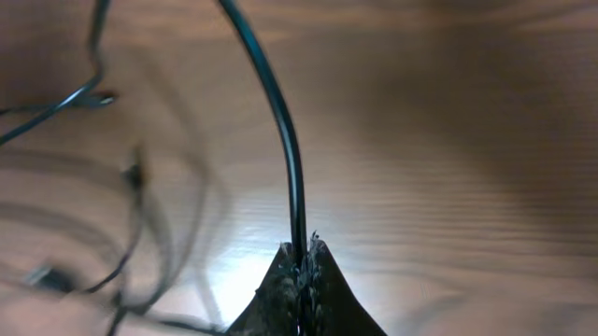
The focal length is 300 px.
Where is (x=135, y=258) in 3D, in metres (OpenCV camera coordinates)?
(-0.123, 0.070, 0.230)

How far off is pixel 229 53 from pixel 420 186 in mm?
165

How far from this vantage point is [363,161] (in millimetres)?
211

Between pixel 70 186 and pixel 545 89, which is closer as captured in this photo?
pixel 545 89

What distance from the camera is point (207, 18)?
223 mm

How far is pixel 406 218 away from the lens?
0.679 feet

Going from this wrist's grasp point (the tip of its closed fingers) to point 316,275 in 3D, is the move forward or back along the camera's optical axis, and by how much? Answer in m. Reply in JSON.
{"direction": "back", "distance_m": 0.020}

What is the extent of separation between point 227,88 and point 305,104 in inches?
2.30

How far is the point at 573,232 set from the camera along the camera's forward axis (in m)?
0.195

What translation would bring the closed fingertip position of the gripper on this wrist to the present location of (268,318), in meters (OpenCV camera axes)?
(-0.005, -0.006, -0.038)

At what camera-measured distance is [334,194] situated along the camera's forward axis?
0.698 feet

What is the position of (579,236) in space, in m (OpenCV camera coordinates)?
(0.184, 0.045, 0.195)

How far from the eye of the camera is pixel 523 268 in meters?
0.198

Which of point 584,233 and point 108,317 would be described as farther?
point 108,317

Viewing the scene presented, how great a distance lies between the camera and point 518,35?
0.653 feet

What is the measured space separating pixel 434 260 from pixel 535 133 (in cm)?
10.7

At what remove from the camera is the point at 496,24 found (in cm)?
20.1

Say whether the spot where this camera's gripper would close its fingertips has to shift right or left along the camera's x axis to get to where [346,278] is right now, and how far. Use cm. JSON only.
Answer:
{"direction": "right", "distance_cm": 3.5}

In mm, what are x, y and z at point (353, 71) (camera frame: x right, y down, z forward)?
(40, -67, 211)

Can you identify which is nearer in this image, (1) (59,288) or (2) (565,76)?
(2) (565,76)

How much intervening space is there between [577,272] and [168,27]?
32.9cm

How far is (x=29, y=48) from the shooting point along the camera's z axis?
0.788 ft

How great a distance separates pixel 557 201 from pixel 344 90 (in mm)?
158

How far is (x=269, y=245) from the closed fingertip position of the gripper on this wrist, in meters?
0.127

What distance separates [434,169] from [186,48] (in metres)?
0.198
